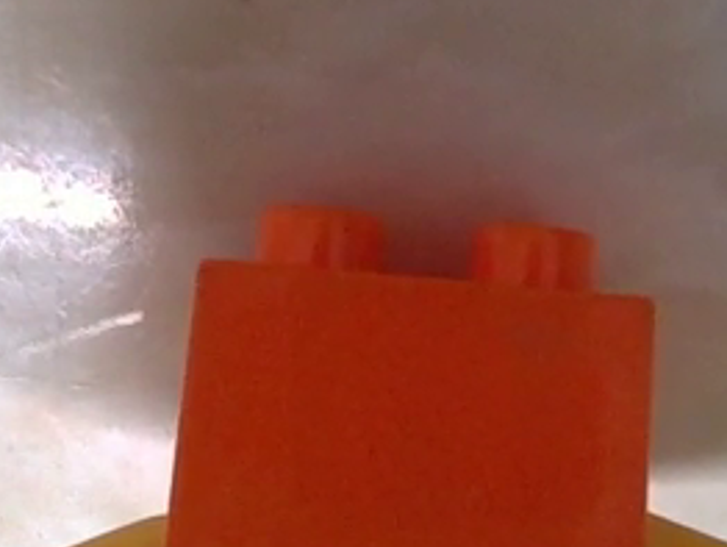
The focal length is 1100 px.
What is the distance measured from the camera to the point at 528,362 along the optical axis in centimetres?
7.6

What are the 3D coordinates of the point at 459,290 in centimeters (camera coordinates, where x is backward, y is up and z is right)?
(-7.6, -0.1, 0.7)

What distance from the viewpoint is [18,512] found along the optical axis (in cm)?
11.2

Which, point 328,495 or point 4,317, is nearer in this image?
point 328,495

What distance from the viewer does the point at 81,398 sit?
103mm

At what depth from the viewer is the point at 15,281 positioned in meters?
0.096

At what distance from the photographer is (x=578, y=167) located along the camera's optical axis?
84 millimetres

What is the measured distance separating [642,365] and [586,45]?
0.023m

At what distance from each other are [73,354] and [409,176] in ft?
0.118

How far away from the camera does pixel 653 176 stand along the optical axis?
0.084 meters

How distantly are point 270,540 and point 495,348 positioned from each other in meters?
0.020

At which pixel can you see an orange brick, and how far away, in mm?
(406, 498), 75 mm

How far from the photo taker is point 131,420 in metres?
0.104

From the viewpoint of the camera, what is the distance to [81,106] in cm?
8.5

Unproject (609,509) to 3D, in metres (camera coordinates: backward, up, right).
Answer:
(-0.075, -0.016, 0.016)
